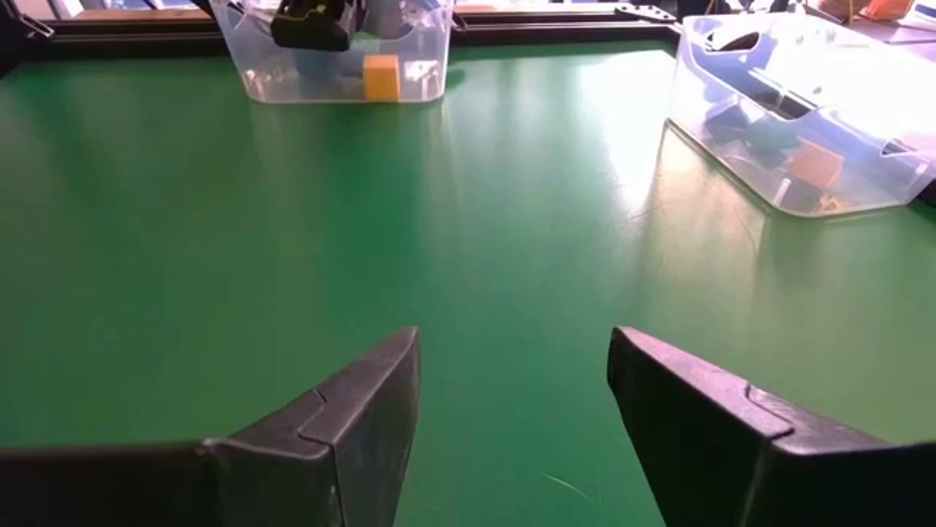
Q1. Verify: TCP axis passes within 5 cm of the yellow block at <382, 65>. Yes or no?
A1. no

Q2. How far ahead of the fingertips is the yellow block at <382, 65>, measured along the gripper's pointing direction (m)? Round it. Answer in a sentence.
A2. The approach depth from the fingertips to the yellow block at <382, 65> is about 0.37 m.

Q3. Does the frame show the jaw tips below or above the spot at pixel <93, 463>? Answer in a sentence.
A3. The jaw tips appear above the spot at pixel <93, 463> in the frame.

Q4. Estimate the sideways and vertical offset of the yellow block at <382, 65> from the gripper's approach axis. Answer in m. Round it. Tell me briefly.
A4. You'd move 0.10 m to the left and 0.07 m up.

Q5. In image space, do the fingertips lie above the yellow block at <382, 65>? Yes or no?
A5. No.

